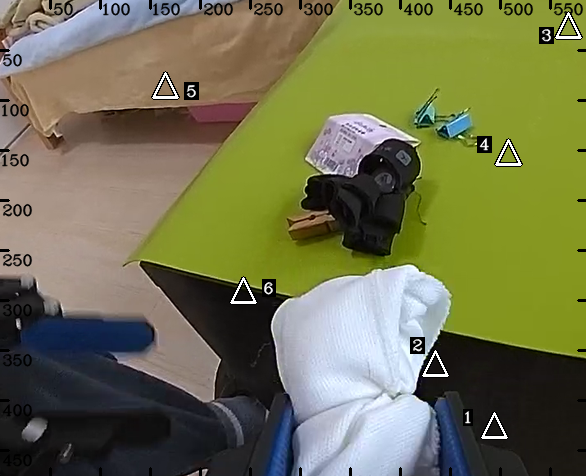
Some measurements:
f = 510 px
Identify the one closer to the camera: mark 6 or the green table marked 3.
mark 6

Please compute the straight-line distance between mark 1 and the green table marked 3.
41 centimeters

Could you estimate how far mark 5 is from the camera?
116 centimeters

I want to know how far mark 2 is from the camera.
29 centimeters

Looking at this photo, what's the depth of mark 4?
34 centimeters

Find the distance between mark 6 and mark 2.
14 centimeters

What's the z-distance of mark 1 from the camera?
32 centimeters

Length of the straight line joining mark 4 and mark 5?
99 centimeters

